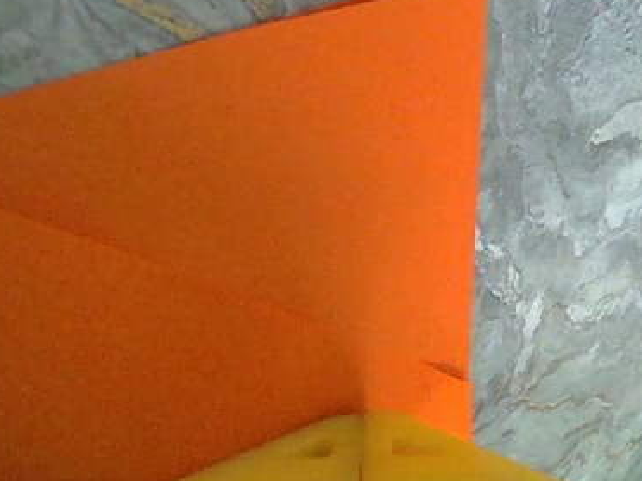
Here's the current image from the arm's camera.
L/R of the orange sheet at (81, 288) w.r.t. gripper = left
